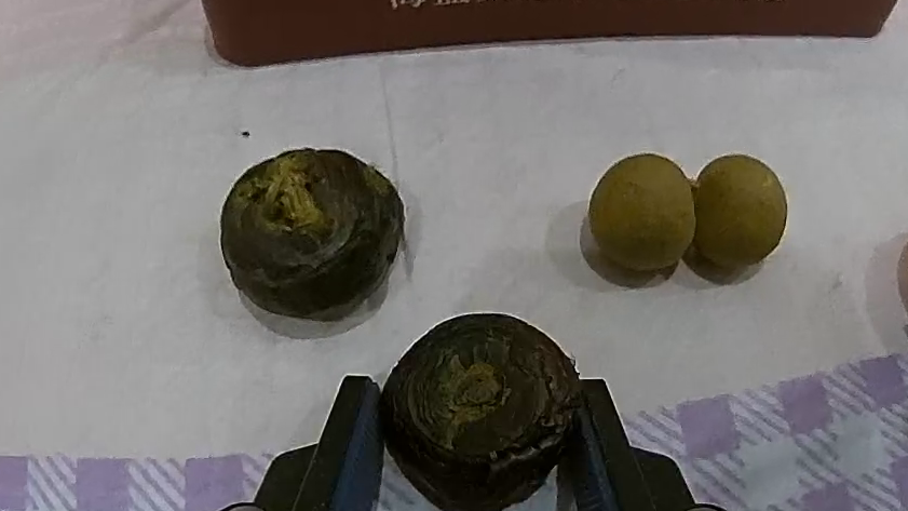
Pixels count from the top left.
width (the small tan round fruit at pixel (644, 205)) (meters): 0.023
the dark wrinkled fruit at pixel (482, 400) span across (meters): 0.035
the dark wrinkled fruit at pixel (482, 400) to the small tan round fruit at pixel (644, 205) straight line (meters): 0.054
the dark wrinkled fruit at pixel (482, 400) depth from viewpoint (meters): 0.109
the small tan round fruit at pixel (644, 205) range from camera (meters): 0.134
